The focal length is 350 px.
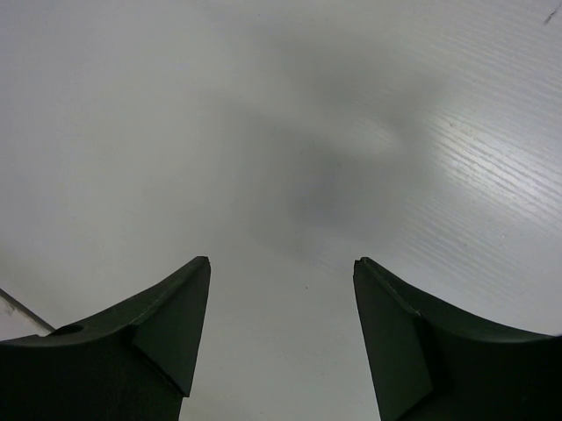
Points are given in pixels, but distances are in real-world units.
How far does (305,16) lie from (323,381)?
0.986 feet

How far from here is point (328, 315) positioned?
0.293 metres

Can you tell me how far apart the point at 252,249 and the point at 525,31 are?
0.243m

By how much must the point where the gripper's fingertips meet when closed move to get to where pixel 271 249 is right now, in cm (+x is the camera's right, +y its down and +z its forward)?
(-1.1, 0.8, 14.6)

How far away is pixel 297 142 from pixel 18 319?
420 mm

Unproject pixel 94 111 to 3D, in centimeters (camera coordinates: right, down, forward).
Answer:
(-17.9, -9.6, 31.7)

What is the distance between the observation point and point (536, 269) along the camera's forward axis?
23.5 cm

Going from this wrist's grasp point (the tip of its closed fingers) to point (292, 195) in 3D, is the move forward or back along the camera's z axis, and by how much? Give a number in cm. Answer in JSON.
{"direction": "forward", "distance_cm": 12.7}

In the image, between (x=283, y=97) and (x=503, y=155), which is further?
(x=283, y=97)

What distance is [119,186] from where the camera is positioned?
329 mm

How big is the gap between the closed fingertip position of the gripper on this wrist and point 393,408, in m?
0.070

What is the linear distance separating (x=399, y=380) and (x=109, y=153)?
1.053ft

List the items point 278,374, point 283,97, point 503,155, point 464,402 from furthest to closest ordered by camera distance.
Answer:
point 278,374 → point 283,97 → point 503,155 → point 464,402

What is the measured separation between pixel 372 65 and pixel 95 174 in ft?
0.895

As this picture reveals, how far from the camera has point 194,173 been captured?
11.79 inches

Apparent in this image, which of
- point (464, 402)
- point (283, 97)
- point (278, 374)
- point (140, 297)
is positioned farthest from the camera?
point (278, 374)

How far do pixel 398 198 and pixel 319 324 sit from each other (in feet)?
0.421

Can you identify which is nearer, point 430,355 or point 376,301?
point 430,355

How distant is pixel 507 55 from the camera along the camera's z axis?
0.692 ft

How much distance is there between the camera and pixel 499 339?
60 millimetres

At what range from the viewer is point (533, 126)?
21.5cm

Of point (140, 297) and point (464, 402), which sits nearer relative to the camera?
point (464, 402)

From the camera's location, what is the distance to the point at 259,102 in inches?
10.48

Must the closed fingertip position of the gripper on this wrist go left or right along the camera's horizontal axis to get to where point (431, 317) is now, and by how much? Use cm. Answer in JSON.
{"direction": "right", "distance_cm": 3.7}

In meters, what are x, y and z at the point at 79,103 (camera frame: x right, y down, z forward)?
(-0.195, -0.104, 0.320)

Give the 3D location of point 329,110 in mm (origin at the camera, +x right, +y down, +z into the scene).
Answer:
(31, -76, 252)

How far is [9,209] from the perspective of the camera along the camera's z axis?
38.7cm
